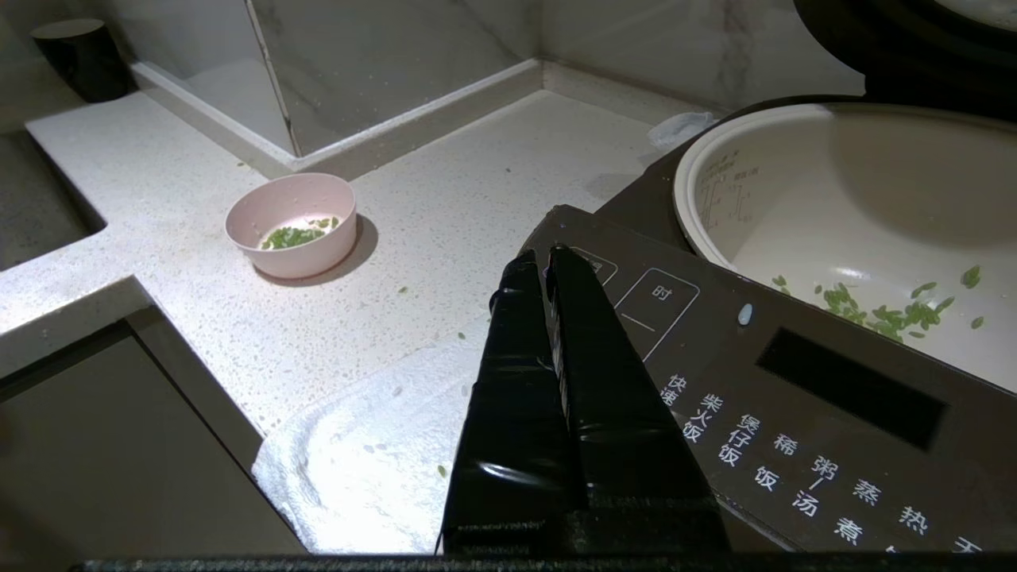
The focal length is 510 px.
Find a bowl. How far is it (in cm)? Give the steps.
Location: (298, 199)
Opposite edges: (227, 236), (356, 217)
Apparent size = sqrt((356 - 227)^2 + (236 - 217)^2) = 130 px
Physical size: about 12.0 cm
Depth = focal length * physical size / apparent size = 510 * 12.0 / 130 = 47.1 cm
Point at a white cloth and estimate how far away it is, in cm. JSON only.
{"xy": [347, 477], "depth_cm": 32.3}
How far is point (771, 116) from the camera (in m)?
0.31
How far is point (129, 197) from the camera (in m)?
0.58
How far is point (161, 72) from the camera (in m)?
0.72
